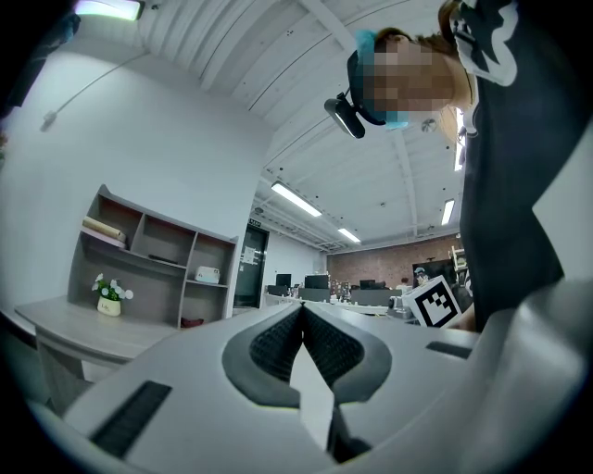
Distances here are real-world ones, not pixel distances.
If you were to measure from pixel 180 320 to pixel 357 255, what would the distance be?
5.573 m

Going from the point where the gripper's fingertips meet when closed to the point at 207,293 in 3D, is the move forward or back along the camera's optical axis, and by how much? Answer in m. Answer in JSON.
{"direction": "forward", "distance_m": 0.670}

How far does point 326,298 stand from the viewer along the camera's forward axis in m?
2.650

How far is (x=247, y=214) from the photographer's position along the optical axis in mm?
1167

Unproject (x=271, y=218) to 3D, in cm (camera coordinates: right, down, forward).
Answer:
(-84.0, -52.1, 409.9)

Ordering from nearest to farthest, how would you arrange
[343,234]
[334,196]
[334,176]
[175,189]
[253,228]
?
1. [175,189]
2. [334,176]
3. [334,196]
4. [253,228]
5. [343,234]

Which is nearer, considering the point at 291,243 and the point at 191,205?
the point at 191,205

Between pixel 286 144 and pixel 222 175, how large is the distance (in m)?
1.342

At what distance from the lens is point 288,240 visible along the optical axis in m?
5.012

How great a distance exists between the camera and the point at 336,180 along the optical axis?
2577 mm

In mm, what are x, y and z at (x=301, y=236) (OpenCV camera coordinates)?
(49, 38, 5001)

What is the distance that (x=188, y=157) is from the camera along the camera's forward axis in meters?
0.829

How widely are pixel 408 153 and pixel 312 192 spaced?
1.948 metres

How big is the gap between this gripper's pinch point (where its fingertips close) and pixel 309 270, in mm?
5443

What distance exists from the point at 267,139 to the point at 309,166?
96.0 cm

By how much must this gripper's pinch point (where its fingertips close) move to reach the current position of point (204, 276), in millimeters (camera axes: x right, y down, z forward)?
(-579, 191, 615)

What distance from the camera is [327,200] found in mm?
3195

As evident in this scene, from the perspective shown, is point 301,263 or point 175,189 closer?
point 175,189

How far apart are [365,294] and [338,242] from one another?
302.6 centimetres

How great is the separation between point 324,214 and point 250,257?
8.167 feet

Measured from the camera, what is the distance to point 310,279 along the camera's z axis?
314.1cm

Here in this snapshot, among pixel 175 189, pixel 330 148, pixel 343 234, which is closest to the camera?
pixel 175 189

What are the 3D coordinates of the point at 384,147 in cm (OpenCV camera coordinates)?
(128.3, -133.5, 173.9)

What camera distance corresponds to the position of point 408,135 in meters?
1.475

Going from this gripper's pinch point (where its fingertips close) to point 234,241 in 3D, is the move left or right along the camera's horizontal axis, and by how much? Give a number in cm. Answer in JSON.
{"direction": "left", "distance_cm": 45.7}

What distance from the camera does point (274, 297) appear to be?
11.615 feet

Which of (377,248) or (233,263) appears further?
(377,248)
